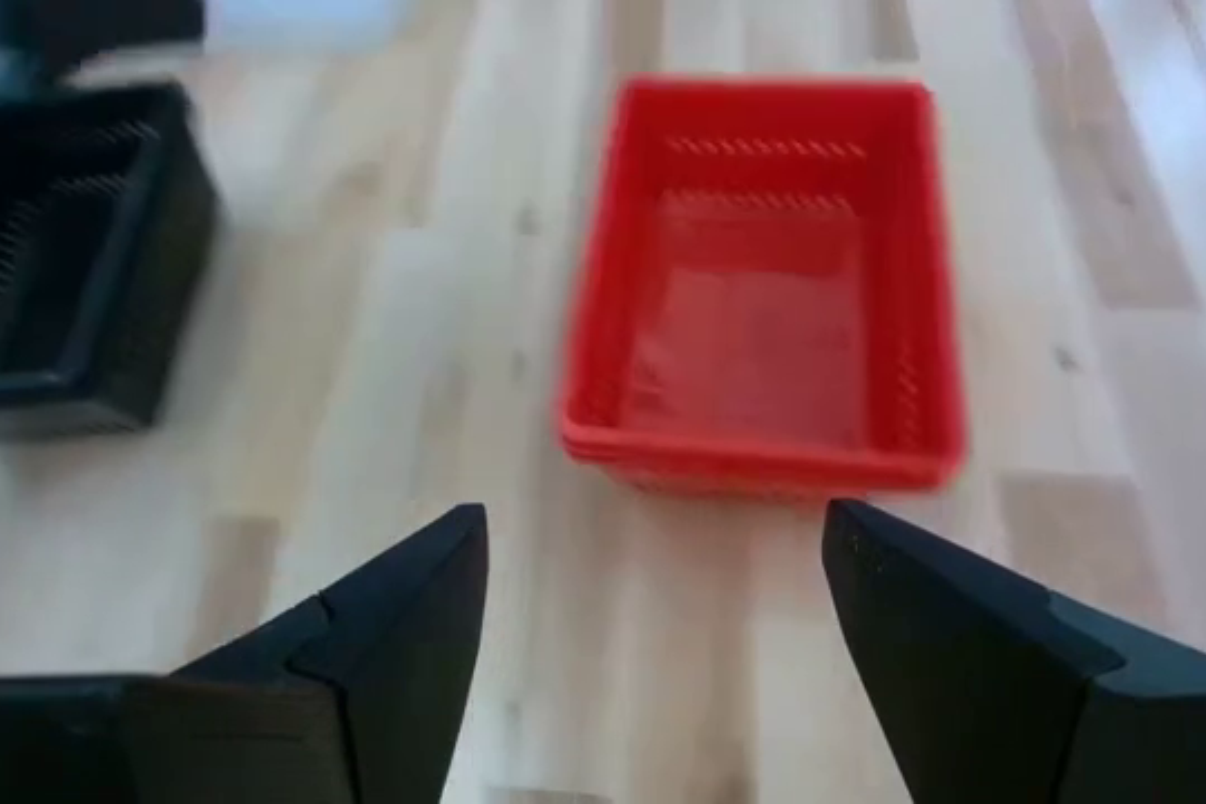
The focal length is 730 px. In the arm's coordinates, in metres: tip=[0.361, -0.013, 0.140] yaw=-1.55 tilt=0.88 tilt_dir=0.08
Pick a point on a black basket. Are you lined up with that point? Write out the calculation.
Black basket: pixel (34, 257)
Going straight down, the gripper lands at: (652, 699)
Error right in the image ≈ -0.290 m
Error up in the image ≈ 0.198 m
Image right, in the arm's axes = (cos(yaw), sin(yaw)) = (cos(-1.55), sin(-1.55)) = (0.021, -1.000)
Image up, in the arm's axes = (-sin(yaw), cos(yaw)) = (1.000, 0.021)
Move = error right × image right + error up × image up = -0.290 × (0.021, -1.000) + 0.198 × (1.000, 0.021) = (0.192, 0.294) m
Target = tip + move = (0.361, -0.013) + (0.192, 0.294) = (0.553, 0.281) m
Length of the move = √(0.192² + 0.294²) = 0.351 m
Lined up (within 0.02 m)? 0.351 ≥ 0.02, so no
